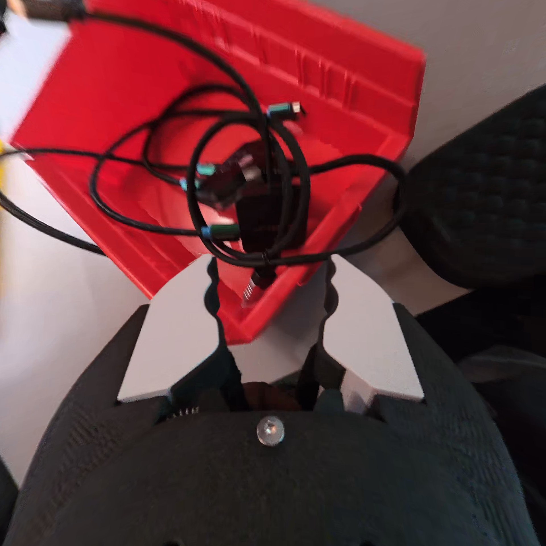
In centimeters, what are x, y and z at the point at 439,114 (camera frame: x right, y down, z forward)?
(15.7, -14.9, 21.6)

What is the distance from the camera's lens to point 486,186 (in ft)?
0.603

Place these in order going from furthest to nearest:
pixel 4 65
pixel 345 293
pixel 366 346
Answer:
pixel 4 65 → pixel 345 293 → pixel 366 346

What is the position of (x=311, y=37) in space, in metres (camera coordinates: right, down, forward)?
(0.027, -0.165, 0.161)

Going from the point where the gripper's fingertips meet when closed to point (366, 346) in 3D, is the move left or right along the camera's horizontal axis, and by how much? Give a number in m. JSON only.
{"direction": "right", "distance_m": 0.030}

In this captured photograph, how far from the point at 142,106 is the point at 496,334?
44.1cm

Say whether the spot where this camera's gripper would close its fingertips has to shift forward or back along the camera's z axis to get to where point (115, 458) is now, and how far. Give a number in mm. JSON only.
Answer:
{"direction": "back", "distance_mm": 98}

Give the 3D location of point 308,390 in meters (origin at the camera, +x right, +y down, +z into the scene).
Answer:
(0.033, 0.111, 0.215)

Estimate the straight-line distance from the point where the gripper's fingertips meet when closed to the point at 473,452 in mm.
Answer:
115

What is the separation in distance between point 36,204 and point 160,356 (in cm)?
47.2

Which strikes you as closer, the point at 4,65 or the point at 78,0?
the point at 78,0

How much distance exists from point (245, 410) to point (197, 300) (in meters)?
0.171

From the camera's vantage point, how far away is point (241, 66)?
230mm

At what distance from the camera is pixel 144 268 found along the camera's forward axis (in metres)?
0.184

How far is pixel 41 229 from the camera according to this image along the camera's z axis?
162 mm

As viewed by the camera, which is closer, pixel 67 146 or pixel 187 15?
pixel 187 15

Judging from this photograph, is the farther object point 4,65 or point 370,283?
point 4,65

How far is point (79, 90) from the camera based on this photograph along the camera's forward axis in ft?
0.768

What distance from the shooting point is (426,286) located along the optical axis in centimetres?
20.4

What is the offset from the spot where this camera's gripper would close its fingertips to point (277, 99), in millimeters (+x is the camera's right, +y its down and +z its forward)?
(6, -168, 90)

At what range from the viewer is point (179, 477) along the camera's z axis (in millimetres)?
43

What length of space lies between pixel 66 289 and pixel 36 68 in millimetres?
387

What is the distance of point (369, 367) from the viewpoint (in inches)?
2.60

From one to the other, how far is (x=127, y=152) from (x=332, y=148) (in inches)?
9.94

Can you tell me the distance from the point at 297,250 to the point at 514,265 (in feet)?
0.538

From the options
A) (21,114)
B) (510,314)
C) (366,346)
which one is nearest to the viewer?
(366,346)

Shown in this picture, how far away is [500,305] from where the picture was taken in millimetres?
192
